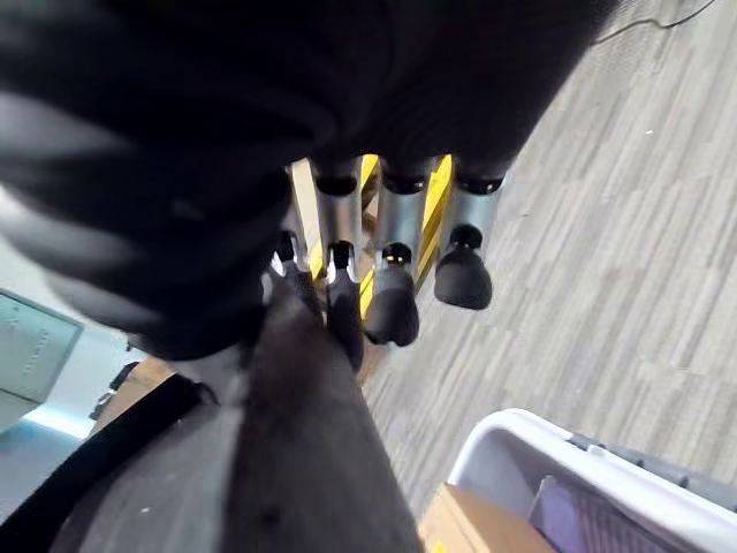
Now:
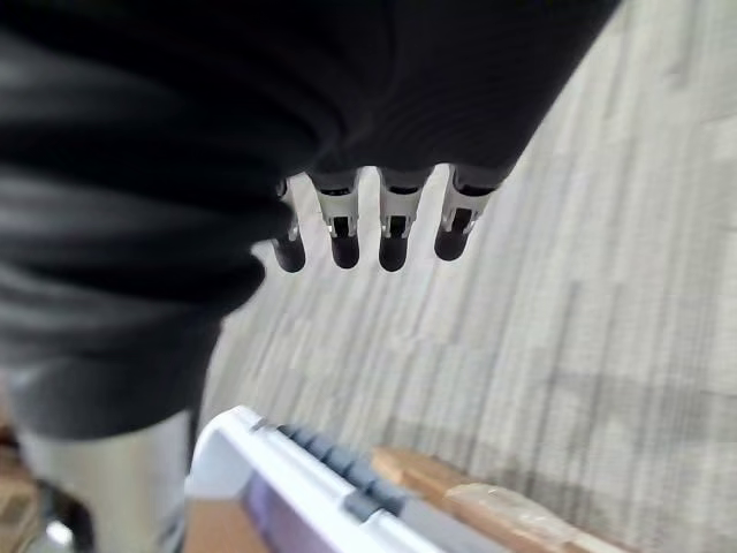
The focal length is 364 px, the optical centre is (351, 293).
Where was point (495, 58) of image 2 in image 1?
on the gripper
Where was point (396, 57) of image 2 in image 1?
on the gripper
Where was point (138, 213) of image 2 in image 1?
on the gripper
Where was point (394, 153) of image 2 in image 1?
on the gripper
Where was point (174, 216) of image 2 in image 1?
on the gripper
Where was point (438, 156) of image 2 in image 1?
on the gripper
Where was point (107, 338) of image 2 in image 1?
on the gripper
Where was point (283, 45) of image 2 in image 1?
on the gripper
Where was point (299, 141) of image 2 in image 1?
on the gripper
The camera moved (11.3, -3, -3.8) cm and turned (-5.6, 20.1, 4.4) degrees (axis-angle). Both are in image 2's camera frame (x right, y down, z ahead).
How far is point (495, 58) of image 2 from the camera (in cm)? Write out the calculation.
Match in image 1: it moves with the camera, so can't triangulate
Depth ≈ 6.3 cm
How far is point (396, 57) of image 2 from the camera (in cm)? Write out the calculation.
Match in image 1: it moves with the camera, so can't triangulate
Depth ≈ 6.1 cm
